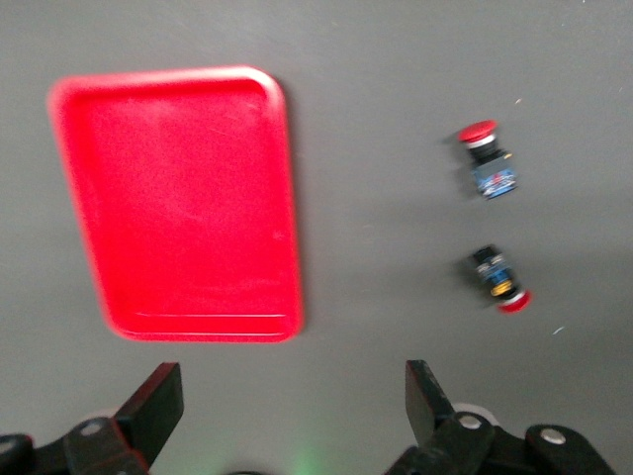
Tell me the distance between the camera and the red tray.
45.5 centimetres
How wide is the red tray from the gripper's point of view?
26.6 centimetres
